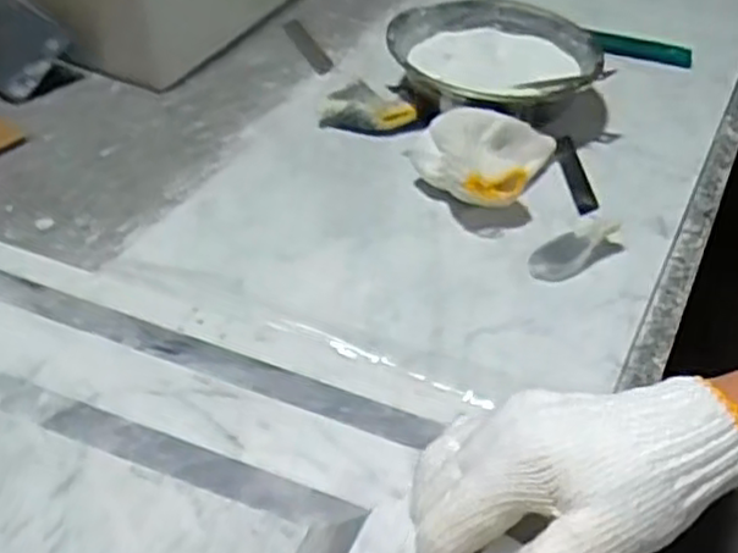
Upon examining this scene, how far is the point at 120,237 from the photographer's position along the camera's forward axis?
0.58 m

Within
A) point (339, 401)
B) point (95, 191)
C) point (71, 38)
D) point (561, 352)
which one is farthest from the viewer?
point (71, 38)

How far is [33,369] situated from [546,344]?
10.83 inches

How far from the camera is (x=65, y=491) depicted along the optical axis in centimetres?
40.3

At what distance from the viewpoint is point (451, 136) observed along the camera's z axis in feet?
1.91

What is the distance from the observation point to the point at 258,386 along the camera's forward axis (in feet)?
1.48

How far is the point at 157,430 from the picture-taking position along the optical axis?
42.8 cm

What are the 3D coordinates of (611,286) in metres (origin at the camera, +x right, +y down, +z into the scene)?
(0.155, 0.006, 0.530)

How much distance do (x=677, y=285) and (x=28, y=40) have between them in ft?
1.76

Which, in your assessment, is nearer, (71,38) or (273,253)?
(273,253)

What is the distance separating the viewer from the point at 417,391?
44.8cm

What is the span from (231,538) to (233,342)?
124mm

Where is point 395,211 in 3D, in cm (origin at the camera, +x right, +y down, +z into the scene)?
(2.0, -4.4, 59.8)

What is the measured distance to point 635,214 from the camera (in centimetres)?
58.9

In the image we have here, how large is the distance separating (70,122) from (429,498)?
47.8 cm

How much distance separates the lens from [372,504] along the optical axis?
0.39 meters

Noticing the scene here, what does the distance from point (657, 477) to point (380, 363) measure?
0.20 metres

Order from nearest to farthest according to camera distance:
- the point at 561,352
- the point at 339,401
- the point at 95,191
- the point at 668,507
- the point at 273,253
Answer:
the point at 668,507 → the point at 339,401 → the point at 561,352 → the point at 273,253 → the point at 95,191

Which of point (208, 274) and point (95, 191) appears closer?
point (208, 274)

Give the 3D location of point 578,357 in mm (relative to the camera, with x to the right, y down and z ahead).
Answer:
(123, 47, 485)

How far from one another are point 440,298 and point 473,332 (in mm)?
35

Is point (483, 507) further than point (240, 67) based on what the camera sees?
No

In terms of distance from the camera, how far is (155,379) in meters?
0.45
